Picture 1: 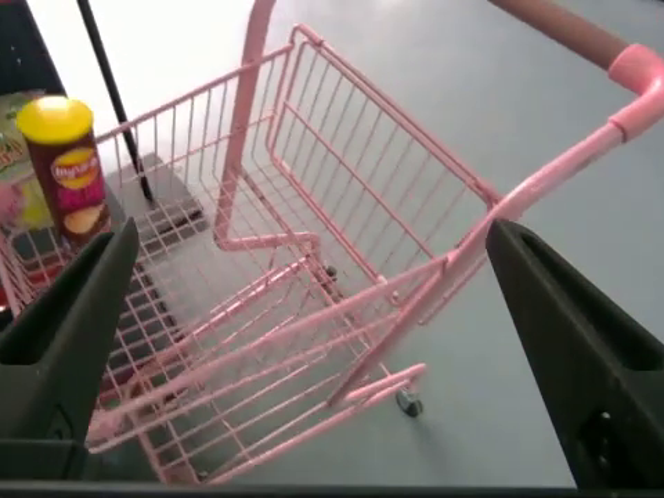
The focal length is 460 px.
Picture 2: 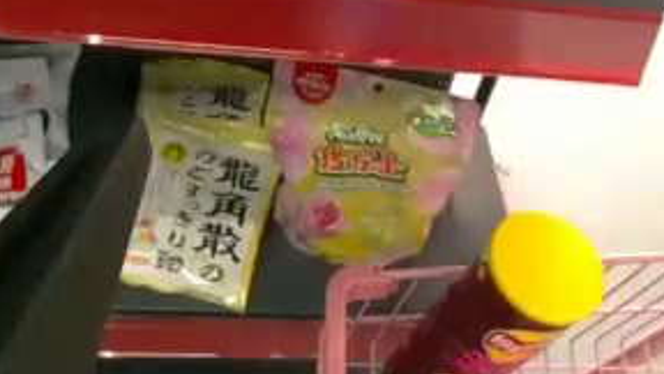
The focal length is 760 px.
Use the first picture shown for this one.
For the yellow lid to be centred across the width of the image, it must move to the right.
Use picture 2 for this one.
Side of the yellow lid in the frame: right.
